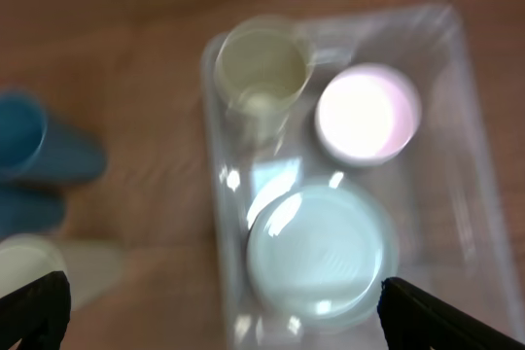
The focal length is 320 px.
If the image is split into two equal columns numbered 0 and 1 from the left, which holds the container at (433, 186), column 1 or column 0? Column 1.
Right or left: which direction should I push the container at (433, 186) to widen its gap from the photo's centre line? Right.
